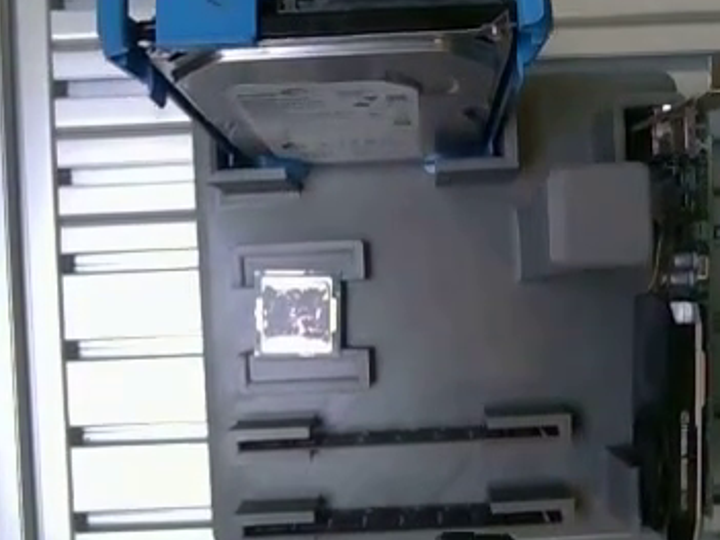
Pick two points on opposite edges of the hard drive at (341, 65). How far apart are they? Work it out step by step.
Physical size ≈ 11.2 cm
Edge pixels: (132, 72), (532, 59)
Size in pixels = √((532 - 132)² + (72 - 59)²) = 400 px
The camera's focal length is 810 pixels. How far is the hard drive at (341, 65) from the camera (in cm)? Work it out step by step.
Depth = focal length · physical size / size in pixels = 810 · 11.2 / 400 = 22.7 cm
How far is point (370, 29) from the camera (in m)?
0.21
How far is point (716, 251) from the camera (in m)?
0.37
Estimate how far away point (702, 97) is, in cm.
25.0
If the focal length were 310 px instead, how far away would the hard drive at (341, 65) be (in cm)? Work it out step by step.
Depth = focal length · physical size / size in pixels = 310 · 11.2 / 400 = 8.7 cm
